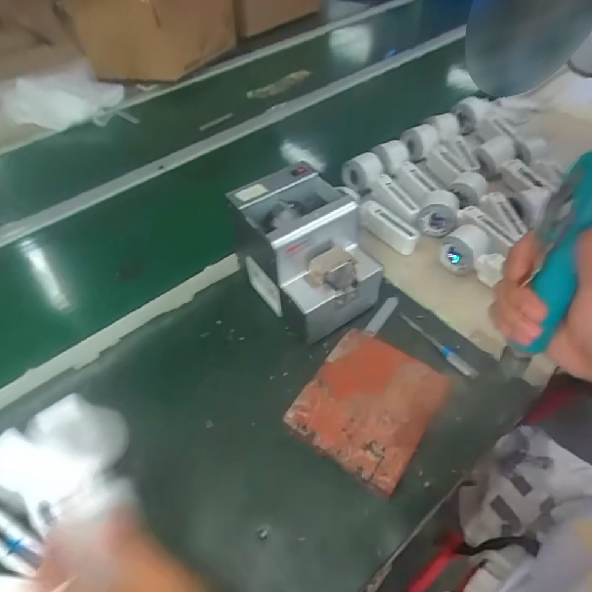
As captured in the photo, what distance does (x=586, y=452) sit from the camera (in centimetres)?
77.4

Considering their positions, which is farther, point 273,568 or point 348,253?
point 348,253

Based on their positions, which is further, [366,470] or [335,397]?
[335,397]

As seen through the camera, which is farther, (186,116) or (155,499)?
(186,116)

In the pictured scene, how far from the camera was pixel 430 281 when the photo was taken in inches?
23.19

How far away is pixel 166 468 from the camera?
42.7cm

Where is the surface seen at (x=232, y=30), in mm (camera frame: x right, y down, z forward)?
(-208, -863, 1280)

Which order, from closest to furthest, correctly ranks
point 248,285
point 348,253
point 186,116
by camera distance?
point 348,253
point 248,285
point 186,116

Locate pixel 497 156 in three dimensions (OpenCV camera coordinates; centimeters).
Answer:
(37.1, -25.7, 72.4)

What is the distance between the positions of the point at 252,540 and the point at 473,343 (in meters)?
0.358

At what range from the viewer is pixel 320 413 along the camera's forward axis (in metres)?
0.423

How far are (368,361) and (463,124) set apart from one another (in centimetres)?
62.1

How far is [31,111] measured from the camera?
38.57 inches

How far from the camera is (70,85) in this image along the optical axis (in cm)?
96.6

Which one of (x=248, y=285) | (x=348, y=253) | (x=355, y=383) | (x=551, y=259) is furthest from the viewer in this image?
(x=248, y=285)

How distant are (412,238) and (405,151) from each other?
9.19 inches

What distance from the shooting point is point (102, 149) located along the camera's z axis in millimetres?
1054

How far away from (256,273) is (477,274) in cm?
32.5

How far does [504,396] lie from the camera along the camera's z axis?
1.527 feet

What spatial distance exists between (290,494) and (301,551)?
0.166 feet

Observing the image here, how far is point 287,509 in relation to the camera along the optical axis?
0.400m

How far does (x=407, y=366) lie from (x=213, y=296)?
292 mm

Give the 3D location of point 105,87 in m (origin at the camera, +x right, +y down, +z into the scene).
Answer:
(-0.482, -0.528, 0.996)
